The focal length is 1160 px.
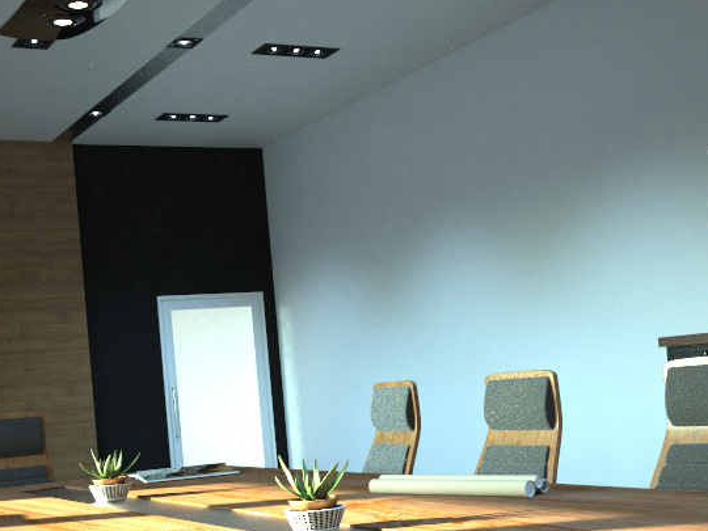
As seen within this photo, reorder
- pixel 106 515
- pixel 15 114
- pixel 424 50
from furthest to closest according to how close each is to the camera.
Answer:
pixel 15 114, pixel 424 50, pixel 106 515

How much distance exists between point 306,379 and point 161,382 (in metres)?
1.48

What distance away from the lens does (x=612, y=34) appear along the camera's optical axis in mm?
8025

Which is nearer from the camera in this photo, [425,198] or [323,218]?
[425,198]

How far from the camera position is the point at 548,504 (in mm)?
2837

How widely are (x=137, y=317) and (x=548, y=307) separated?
4.74m

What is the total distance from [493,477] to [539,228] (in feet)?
18.7

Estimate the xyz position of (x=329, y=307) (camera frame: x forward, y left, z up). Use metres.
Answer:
(11.47, 0.24, -0.42)

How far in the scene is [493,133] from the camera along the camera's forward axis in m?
9.16

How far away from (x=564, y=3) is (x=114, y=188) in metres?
5.21

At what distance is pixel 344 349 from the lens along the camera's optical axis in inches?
442

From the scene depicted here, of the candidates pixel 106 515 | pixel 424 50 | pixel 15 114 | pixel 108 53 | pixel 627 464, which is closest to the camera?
pixel 106 515

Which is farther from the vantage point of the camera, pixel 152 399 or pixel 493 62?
pixel 152 399

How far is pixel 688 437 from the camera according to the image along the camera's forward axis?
3568 millimetres

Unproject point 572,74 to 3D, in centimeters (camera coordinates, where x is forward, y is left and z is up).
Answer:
(837, -153, 133)

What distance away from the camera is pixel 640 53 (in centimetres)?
781

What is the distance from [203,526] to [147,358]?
350 inches

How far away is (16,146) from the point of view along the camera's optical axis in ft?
36.7

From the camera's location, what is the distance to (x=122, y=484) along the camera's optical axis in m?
3.94

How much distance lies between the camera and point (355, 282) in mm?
11015

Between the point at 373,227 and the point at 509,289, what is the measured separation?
6.75 ft

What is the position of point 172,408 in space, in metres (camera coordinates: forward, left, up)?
(11.74, 1.86, -1.46)

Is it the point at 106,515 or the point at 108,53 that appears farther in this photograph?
the point at 108,53
